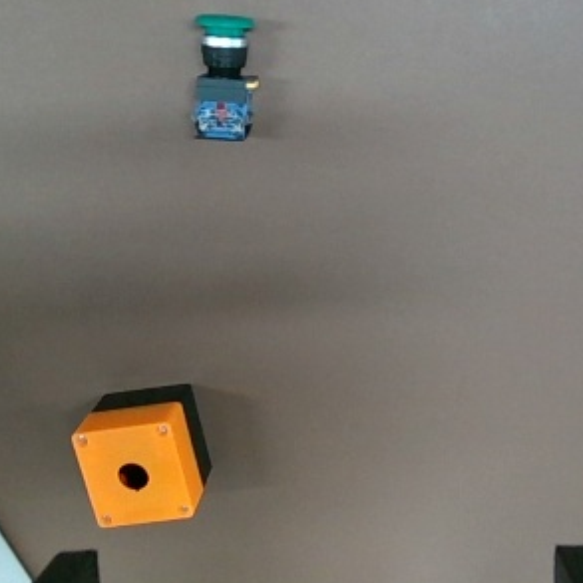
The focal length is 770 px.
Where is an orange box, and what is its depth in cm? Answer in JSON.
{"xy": [142, 452], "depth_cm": 54.0}
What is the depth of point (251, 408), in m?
0.598
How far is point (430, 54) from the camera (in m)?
0.515
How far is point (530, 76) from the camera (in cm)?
51.8
